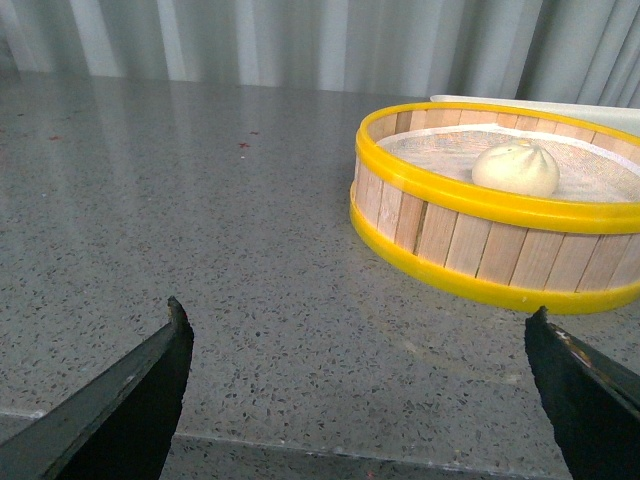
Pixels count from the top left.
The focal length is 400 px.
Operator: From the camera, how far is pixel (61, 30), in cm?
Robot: 74.9 centimeters.
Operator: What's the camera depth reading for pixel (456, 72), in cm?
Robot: 72.5 centimeters.
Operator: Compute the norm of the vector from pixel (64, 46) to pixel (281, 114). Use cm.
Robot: 50.6 centimeters.
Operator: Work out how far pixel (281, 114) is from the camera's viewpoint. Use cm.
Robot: 59.2 centimeters.
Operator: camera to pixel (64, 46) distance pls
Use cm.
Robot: 76.4 centimeters.
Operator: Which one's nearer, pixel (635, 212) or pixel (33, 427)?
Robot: Pixel (33, 427).
